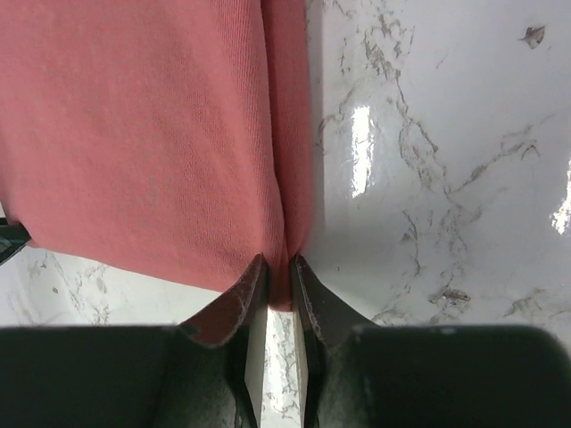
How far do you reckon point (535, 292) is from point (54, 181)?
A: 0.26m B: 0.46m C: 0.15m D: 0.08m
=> A
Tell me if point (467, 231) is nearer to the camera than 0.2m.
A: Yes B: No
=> A
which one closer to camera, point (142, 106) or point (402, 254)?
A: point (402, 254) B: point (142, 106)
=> A
